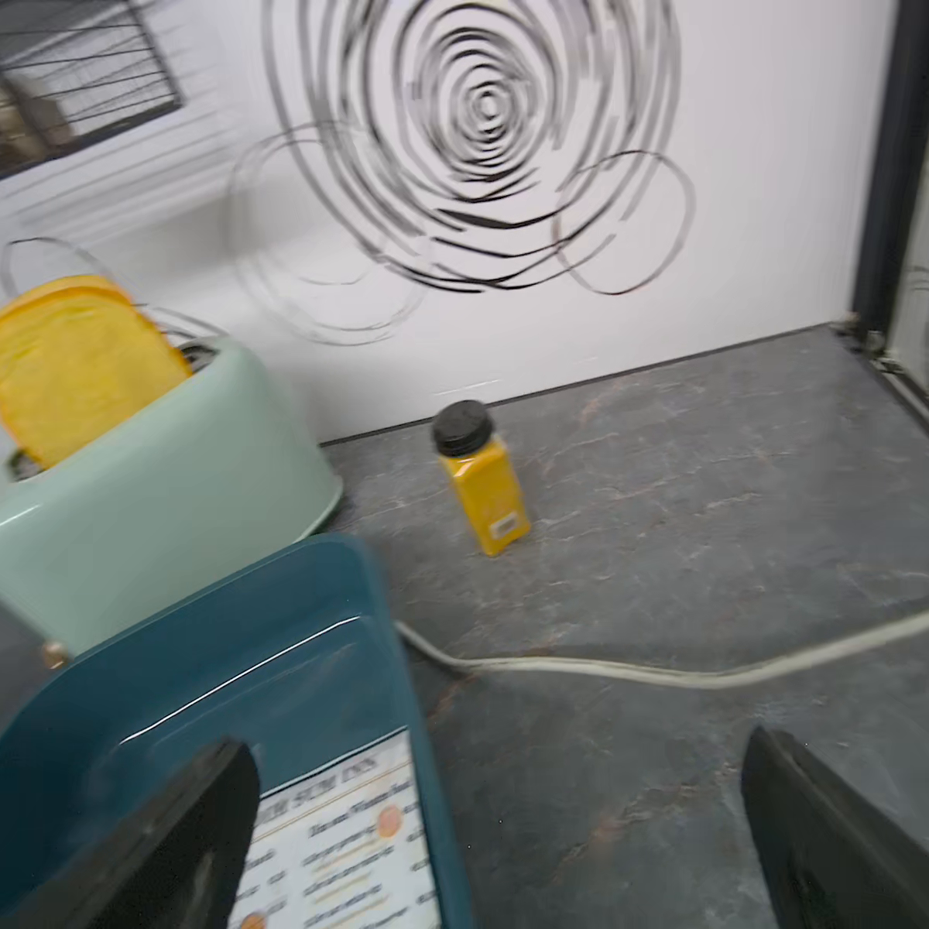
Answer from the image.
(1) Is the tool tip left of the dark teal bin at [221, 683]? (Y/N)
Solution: N
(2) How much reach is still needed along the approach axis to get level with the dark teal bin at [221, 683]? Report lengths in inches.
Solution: Roughly 8.0 in.
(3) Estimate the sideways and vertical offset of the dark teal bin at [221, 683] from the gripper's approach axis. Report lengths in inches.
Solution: Left by 7.9 in, down by 8.3 in.
